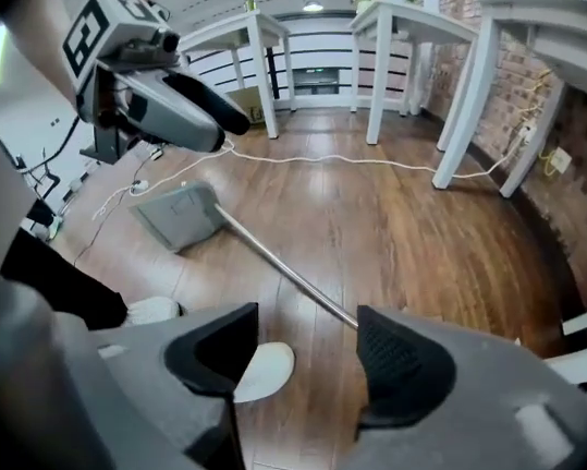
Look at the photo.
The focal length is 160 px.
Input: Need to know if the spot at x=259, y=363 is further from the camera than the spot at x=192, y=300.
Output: No.
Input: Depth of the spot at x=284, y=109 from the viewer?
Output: Around 142.0cm.
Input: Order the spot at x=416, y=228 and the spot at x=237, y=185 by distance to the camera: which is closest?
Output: The spot at x=416, y=228.
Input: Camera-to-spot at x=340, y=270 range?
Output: Around 42.6cm.
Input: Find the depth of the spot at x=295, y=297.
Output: Around 40.8cm.
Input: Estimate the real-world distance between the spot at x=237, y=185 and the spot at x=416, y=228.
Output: Around 73.4cm.
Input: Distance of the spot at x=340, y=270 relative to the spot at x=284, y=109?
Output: Around 171.4cm.
